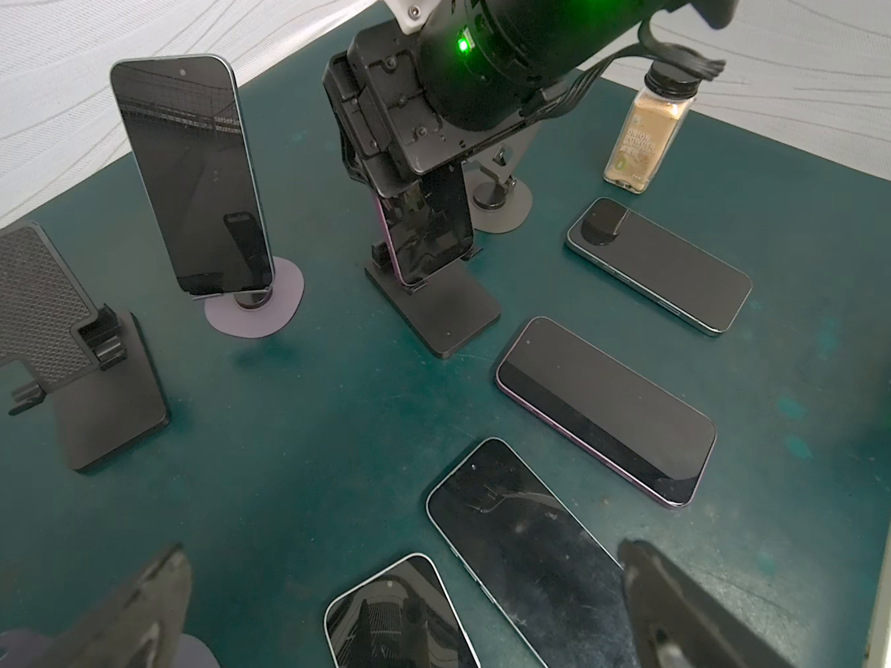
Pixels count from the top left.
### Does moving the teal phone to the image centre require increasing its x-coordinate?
yes

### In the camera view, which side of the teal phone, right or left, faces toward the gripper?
right

